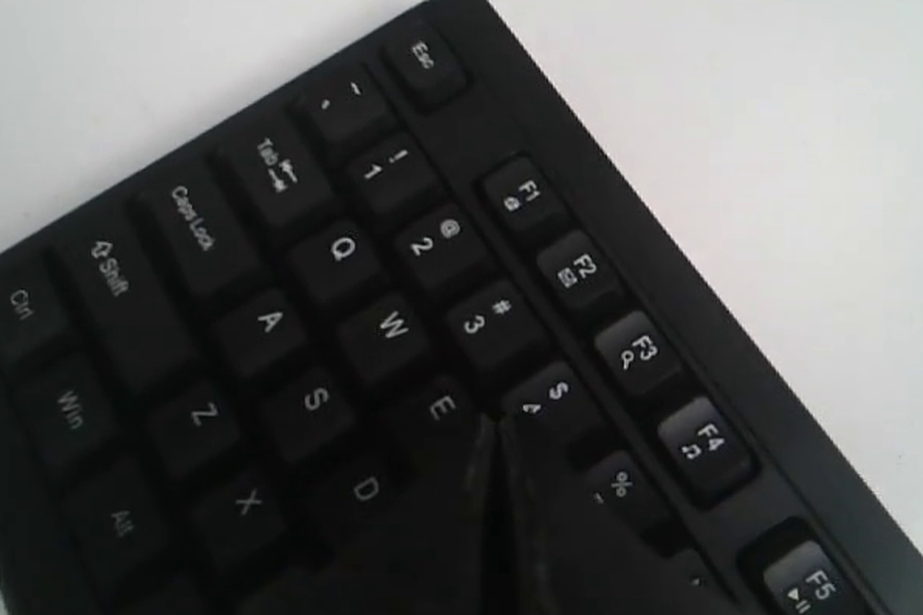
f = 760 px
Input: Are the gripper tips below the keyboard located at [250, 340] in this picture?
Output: Yes.
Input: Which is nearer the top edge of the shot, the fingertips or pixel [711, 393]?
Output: Pixel [711, 393].
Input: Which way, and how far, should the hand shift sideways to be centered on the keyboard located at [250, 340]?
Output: Left 4.6 centimeters.
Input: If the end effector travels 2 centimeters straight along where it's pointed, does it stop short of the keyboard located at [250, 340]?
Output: Yes.
